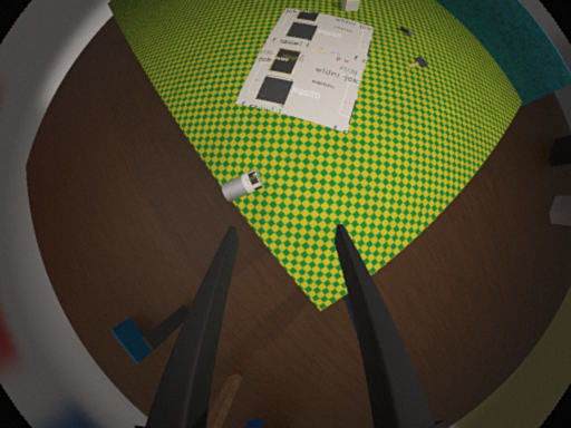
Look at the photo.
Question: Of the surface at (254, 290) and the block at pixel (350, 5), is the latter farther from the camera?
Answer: No.

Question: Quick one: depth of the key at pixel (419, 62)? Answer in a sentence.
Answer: By my estimate, the key at pixel (419, 62) is 0.289m from the camera.

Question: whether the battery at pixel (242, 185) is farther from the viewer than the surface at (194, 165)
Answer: No.

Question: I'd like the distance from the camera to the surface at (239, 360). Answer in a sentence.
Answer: From where the picture was taken, the surface at (239, 360) is about 1.389m away.

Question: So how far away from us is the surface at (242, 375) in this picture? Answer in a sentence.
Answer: Looking through the camera, the surface at (242, 375) is about 1.398m away.

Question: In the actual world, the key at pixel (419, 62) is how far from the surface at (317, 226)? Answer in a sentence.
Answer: The surface at (317, 226) lies at a distance from the key at pixel (419, 62) of about 0.418m.

